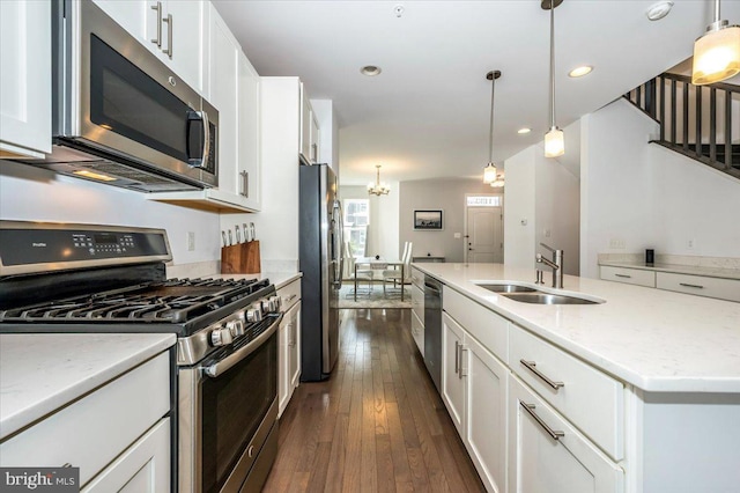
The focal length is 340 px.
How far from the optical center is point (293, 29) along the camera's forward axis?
2.24m

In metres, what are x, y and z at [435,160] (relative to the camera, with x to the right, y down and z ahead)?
(1.19, -1.57, 6.18)

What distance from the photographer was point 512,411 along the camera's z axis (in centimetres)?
117

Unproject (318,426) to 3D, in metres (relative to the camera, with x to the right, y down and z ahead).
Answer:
(-0.31, 1.08, 2.04)

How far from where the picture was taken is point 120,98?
1.03 meters

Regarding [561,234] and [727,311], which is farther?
[561,234]

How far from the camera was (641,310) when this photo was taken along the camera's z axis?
119 centimetres

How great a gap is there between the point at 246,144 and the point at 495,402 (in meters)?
2.00

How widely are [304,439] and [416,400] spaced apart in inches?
32.6

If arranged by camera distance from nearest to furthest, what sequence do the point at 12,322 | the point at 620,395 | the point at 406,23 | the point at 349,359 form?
the point at 620,395 < the point at 12,322 < the point at 406,23 < the point at 349,359

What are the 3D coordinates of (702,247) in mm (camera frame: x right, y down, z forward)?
(3200, 6, 3266)

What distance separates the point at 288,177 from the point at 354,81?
44.1 inches

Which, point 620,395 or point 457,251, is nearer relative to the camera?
point 620,395

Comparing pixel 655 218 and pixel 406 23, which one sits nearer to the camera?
pixel 406 23

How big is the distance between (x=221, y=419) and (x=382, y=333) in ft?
10.3

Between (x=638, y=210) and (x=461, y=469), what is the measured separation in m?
3.62

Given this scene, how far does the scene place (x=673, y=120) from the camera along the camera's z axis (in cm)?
352

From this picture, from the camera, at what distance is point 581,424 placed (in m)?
0.81

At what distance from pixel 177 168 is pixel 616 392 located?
152 centimetres

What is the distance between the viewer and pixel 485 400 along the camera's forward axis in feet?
4.70

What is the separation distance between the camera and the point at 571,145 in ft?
15.2

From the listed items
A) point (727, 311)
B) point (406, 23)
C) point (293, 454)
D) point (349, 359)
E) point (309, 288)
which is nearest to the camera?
point (727, 311)

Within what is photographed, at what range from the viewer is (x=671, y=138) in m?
3.56
